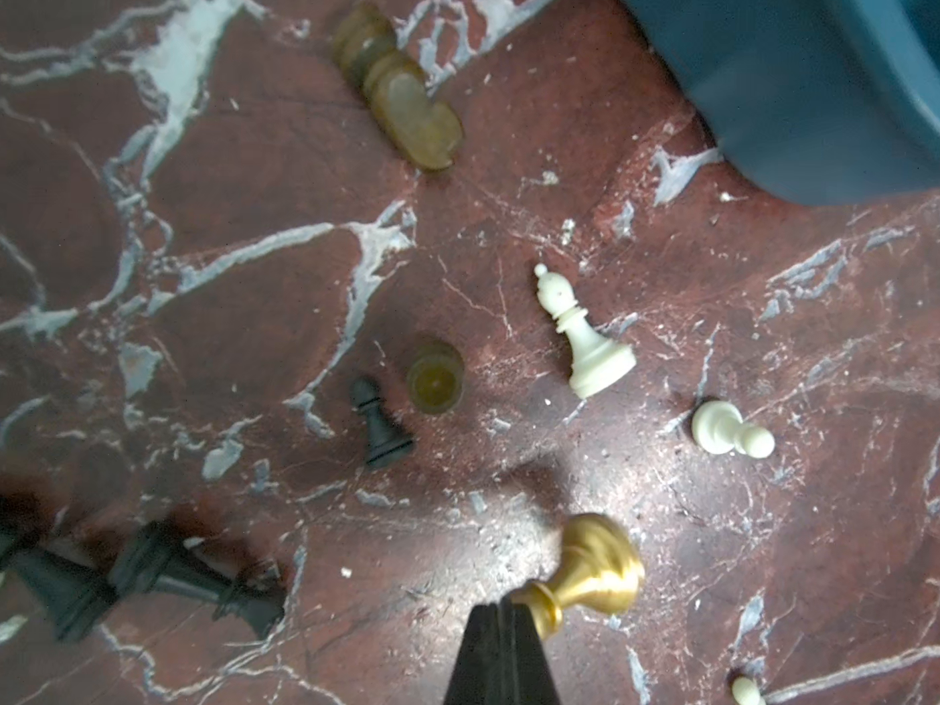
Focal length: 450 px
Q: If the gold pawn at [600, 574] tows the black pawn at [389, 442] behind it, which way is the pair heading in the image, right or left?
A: right
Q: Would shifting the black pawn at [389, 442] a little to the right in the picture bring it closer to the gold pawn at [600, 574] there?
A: yes
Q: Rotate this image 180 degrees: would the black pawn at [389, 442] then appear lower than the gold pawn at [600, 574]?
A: yes
